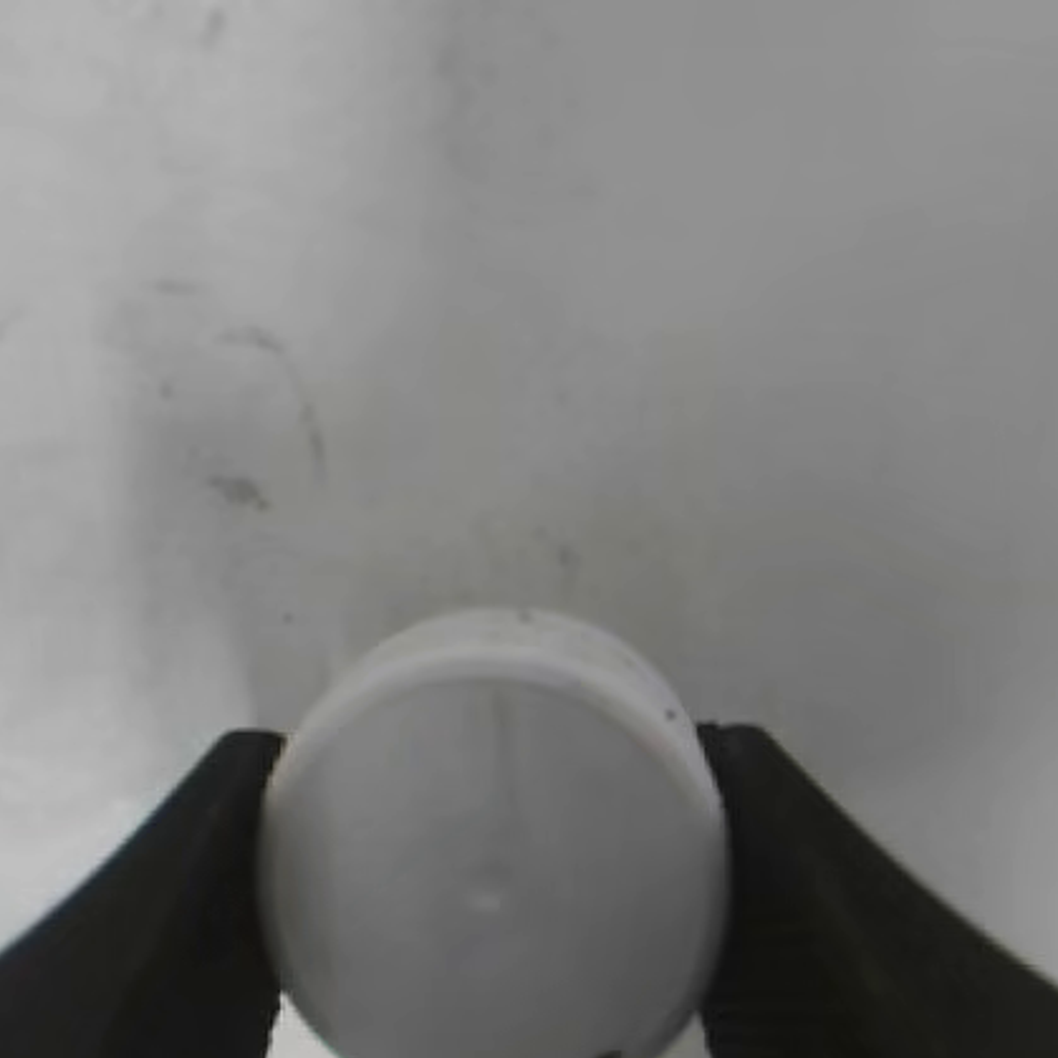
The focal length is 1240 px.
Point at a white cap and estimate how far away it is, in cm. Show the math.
Pixel: (496, 857)
Opposite edges: (261, 863), (728, 863)
Size in pixels = 728 - 261 = 467 px
Real size ≈ 3.8 cm
Depth = focal length × real size / size in pixels = 1240 × 3.8 / 467 = 10.1 cm
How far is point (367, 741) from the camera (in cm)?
10.2
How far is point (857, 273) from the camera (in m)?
0.109
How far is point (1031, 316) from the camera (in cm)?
11.0
